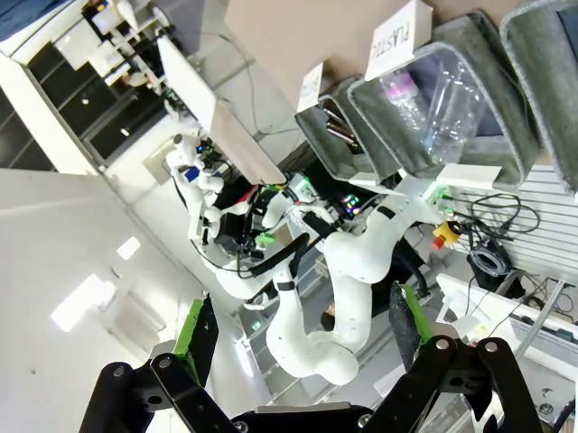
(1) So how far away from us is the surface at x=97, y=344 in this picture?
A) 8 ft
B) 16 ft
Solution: A) 8 ft
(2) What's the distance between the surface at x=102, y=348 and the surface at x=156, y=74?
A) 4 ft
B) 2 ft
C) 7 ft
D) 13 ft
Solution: D) 13 ft
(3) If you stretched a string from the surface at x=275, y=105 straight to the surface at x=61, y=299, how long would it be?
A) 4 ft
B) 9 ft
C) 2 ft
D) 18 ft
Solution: B) 9 ft
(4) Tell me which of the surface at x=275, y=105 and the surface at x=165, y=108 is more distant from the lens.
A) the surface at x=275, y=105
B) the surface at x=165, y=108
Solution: B) the surface at x=165, y=108
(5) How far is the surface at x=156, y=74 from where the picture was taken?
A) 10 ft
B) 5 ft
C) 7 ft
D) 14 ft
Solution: D) 14 ft
